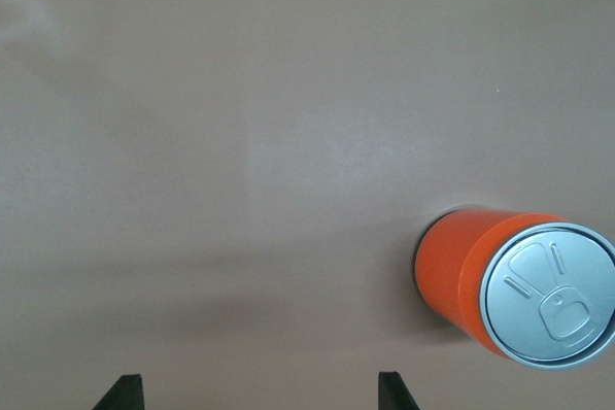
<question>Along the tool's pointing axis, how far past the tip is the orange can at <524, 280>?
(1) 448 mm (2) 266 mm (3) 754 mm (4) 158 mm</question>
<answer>2</answer>
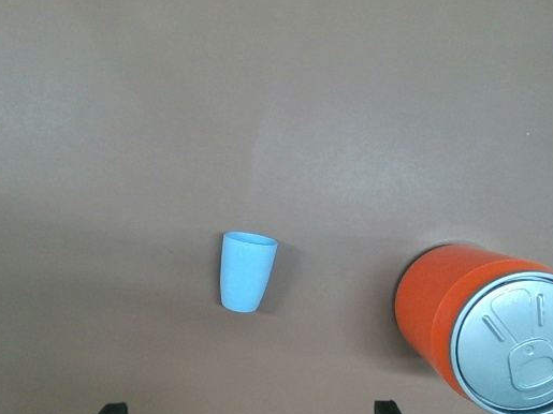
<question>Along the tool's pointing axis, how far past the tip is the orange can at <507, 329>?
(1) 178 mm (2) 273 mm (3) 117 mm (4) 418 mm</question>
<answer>2</answer>
